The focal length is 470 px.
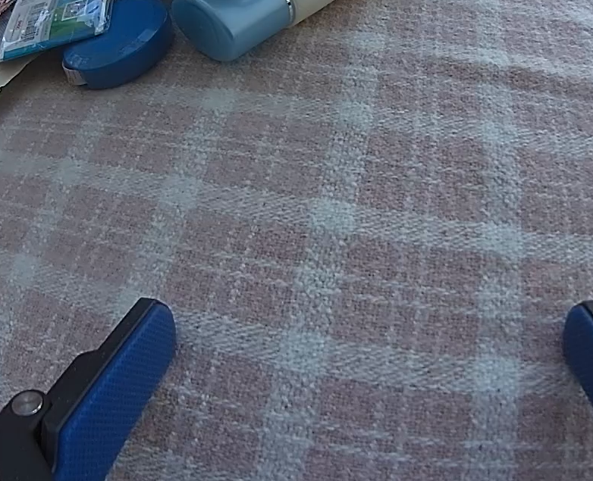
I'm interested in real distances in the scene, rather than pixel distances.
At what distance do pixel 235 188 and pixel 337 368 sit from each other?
62 mm

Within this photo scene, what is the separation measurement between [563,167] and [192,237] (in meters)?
0.12

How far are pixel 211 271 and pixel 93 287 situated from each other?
3.8cm

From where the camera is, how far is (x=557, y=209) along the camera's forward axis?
0.12 meters

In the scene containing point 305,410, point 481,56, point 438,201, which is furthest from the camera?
point 481,56

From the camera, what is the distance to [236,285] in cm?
12.5

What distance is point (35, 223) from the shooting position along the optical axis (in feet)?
0.47

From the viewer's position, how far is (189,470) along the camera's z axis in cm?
10.3

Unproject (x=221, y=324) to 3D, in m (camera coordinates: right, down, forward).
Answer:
(-0.020, 0.022, 0.121)

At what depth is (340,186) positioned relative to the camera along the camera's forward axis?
136 millimetres

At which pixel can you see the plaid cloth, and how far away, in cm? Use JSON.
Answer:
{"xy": [367, 195], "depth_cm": 13.4}

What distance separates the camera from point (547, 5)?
0.17 meters

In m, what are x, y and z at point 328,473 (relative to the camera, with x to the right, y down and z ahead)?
(0.006, 0.055, 0.100)

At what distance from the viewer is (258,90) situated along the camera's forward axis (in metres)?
0.16

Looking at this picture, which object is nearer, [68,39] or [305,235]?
[305,235]

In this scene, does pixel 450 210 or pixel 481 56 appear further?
pixel 481 56

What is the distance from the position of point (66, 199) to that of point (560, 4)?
222mm

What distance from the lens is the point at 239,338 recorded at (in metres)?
0.12
